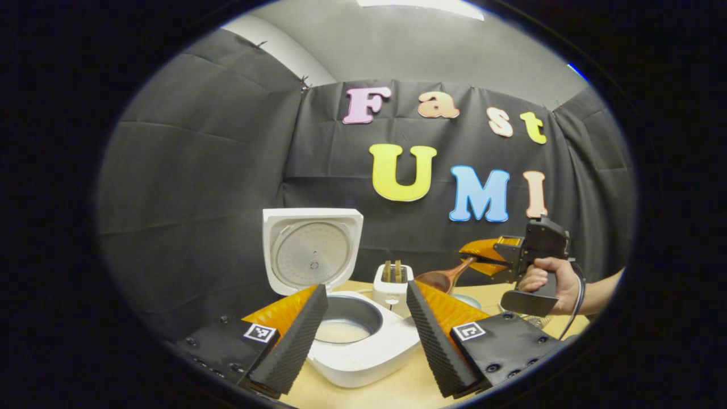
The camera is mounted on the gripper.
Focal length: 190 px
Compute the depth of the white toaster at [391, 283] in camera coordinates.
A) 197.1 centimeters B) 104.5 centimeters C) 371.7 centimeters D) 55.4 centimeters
D
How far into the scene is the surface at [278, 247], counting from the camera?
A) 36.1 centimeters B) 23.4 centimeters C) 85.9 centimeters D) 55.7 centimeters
A
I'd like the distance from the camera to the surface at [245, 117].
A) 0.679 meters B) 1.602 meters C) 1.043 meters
A
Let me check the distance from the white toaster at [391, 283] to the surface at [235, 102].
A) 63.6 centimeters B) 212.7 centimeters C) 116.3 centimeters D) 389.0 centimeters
C
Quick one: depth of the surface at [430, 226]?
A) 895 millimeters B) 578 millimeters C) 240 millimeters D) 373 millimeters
A
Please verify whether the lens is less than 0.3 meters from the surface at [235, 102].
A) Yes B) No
B
